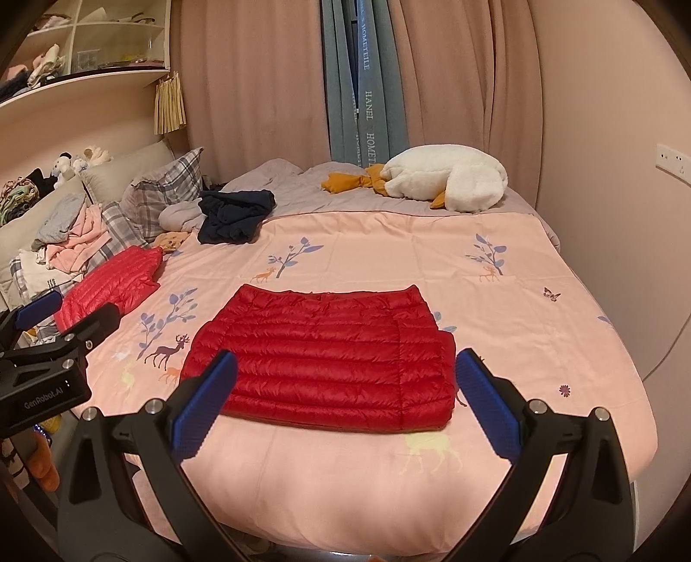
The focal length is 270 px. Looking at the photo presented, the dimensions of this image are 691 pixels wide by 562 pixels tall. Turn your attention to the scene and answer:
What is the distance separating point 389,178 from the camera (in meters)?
0.986

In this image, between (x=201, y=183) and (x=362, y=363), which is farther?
(x=201, y=183)

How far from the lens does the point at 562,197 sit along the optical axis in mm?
1028

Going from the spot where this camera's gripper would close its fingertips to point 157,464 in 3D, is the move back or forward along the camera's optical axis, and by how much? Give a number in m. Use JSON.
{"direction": "back", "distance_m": 0.089}

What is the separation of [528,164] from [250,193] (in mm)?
1524

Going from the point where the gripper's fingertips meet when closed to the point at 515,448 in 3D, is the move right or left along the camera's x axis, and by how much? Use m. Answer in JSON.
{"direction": "right", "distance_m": 0.049}

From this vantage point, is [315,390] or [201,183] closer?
[315,390]

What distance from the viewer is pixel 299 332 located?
15.84 inches

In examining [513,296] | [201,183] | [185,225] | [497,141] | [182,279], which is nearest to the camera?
[513,296]

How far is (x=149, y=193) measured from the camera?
0.936 metres

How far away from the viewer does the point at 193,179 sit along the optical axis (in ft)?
4.201

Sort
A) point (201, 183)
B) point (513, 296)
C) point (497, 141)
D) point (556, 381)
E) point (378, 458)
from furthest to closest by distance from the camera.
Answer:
point (201, 183) > point (497, 141) > point (513, 296) > point (556, 381) > point (378, 458)

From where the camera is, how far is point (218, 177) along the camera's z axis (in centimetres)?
160.4

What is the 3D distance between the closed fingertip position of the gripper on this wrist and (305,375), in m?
0.249

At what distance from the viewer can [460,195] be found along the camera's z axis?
2.662ft

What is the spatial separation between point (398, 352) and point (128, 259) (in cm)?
93.8

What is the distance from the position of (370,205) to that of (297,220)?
0.259 metres

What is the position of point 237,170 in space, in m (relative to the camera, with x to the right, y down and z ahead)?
(-0.720, -0.692, 1.573)

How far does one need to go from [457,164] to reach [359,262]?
50.2 cm

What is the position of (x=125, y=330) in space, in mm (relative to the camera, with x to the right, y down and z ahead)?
(-612, 154, 536)

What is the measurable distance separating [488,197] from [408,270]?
446 mm

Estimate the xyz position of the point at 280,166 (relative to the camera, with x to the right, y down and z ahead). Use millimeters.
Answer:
(-404, -664, 1504)

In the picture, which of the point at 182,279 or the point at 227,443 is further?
the point at 182,279

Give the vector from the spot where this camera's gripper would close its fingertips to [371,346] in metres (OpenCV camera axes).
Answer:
(0.036, 0.068, 0.252)

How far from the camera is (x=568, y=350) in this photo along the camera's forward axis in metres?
0.371

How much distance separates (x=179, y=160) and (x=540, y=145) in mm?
2106

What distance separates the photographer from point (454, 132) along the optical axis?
125.3 cm
